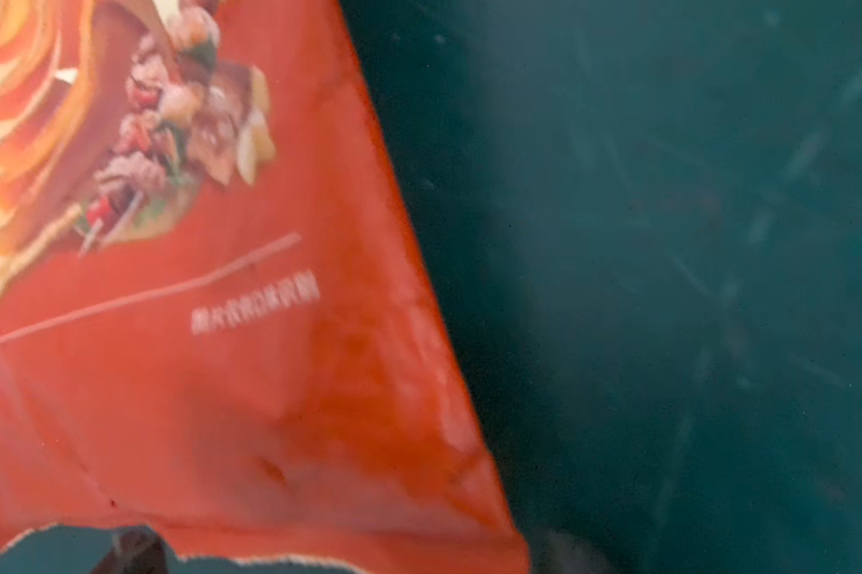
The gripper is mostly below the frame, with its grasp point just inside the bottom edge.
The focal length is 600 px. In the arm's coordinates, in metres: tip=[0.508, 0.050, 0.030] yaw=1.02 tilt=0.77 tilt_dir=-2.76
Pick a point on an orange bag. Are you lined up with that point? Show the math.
Orange bag: at (194, 350)
Spot straight below the gripper: (372, 556)
Offset right in the image ≈ -0.031 m
Offset up in the image ≈ 0.030 m
Image right, in the arm's axes = (cos(yaw), sin(yaw)) = (cos(1.02), sin(1.02)) = (0.523, 0.852)
Image up, in the arm's axes = (-sin(yaw), cos(yaw)) = (-0.852, 0.523)
Move = offset right × image right + offset up × image up = -0.031 × (0.523, 0.852) + 0.030 × (-0.852, 0.523) = (-0.042, -0.011) m
Goal = tip + move = (0.508, 0.050) + (-0.042, -0.011) = (0.466, 0.039) m
Length of the move = √((-0.042)² + (-0.011)²) = 0.043 m
Lined up (within 0.02 m)? 0.043 ≥ 0.02, so no
